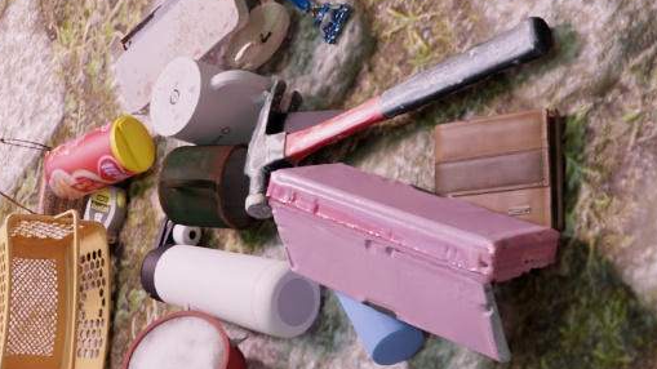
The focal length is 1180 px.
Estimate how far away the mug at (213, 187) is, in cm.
116.6
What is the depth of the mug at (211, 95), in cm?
120.5
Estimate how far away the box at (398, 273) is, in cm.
94.7
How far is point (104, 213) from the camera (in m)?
1.391
